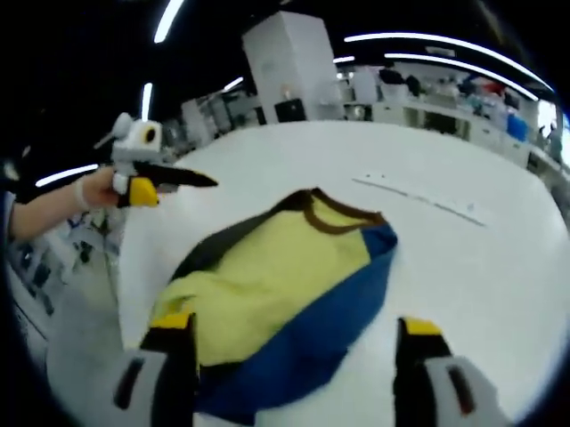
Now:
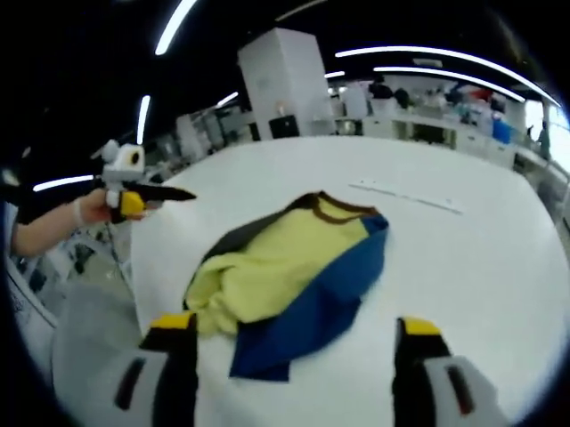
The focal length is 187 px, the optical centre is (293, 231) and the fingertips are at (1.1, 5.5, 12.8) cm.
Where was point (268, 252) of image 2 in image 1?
[245, 270]
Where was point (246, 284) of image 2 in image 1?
[213, 314]
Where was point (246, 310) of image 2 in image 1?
[209, 350]
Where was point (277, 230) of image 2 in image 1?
[258, 240]
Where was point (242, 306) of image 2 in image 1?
[206, 344]
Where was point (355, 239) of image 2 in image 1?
[353, 260]
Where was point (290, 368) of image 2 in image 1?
[257, 417]
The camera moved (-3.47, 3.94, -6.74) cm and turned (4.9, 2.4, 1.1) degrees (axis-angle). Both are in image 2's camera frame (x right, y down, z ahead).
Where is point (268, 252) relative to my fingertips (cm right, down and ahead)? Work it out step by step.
In image 1: (245, 270)
Lens distortion: small
Corrected for the turn = (245, 270) rotated by (-4.9, -2.4, -1.1) degrees = (236, 289)
Parallax in y = 289 - 252 = 37 px
Pixels from centre = 289 - 231 = 58 px
Depth = (focal length × move down - pixels from centre × move ahead) / parallax = (187 × 3.94 - 58 × (-6.74)) / 37 = (736.78 - (-390.92)) / 37 = 1127.7 / 37 = 30.5 cm
Right of the camera = (x - centre x) × depth / focal length = (268 - 293) × 30.5 / 187 = -4.1 cm
Down from the camera = (y - centre y) × depth / focal length = (252 - 231) × 30.5 / 187 = 3.4 cm
Offset = (right, down, depth) - fingertips = (-4.1, 3.4, 30.5) - (1.1, 5.5, 12.8) = (-5.2, -2.1, 17.7) cm
Between the fingers? no
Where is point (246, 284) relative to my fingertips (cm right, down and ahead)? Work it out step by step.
In image 1: (213, 314)
Lens distortion: too large to triangulate
Depth ≈ 20.8 cm
Right of the camera ≈ -5.5 cm
Down from the camera ≈ 6.2 cm
Offset = (right, down, depth) - fingertips = (-5.5, 6.2, 20.8) - (1.1, 5.5, 12.8) = (-6.6, 0.7, 8.0) cm
Between the fingers? no
